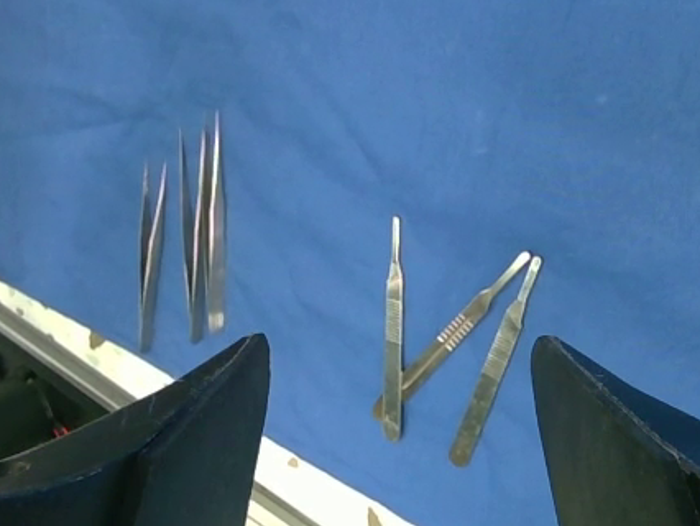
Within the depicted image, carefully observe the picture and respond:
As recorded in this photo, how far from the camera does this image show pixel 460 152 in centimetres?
27.7

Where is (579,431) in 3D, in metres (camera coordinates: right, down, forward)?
(0.039, 0.028, 0.105)

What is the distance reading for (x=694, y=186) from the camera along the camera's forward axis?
0.227m

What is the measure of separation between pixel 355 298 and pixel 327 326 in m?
0.028

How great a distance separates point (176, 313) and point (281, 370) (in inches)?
3.34

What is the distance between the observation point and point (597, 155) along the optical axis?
0.801ft

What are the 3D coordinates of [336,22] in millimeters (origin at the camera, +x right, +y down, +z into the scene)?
(-6, -109, 295)

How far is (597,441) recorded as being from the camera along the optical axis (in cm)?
9.6

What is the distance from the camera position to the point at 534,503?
1.008 feet

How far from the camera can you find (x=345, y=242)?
328 millimetres

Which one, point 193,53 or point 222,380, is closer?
point 222,380

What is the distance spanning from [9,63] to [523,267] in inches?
14.26

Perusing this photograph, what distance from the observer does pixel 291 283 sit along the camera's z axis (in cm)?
35.8

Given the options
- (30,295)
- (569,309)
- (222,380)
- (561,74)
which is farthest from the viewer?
(30,295)

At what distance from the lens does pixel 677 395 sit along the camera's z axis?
25.1 cm

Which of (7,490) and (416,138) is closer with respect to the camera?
(7,490)

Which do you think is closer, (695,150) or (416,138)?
(695,150)

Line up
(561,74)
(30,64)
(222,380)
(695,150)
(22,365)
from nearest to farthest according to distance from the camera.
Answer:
(222,380), (695,150), (561,74), (30,64), (22,365)

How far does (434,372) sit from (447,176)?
0.099m

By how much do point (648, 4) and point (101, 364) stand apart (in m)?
0.447

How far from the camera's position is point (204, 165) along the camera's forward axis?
1.212 feet

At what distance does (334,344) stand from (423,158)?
0.118 meters

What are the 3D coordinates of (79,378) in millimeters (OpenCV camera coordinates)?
(-212, 92, 526)
